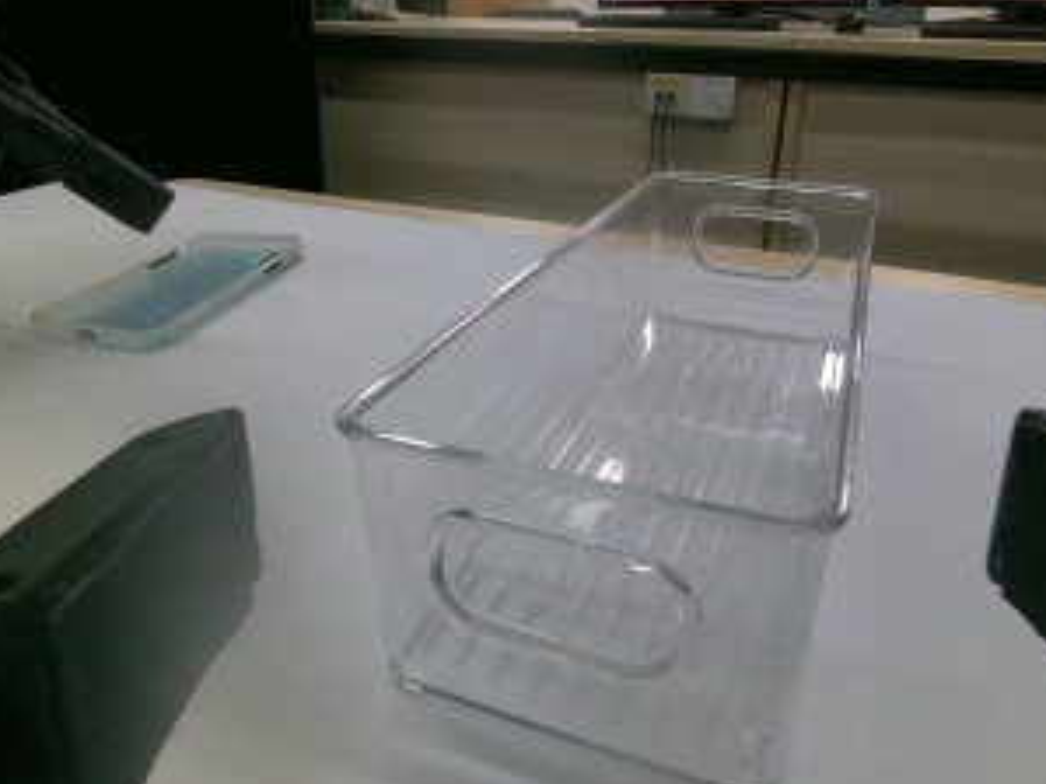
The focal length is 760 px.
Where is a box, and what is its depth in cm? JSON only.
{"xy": [606, 442], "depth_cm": 28.3}
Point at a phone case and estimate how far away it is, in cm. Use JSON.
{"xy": [141, 306], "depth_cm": 40.0}
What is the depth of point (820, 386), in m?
0.320
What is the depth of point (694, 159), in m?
1.526
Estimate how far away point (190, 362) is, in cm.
34.6
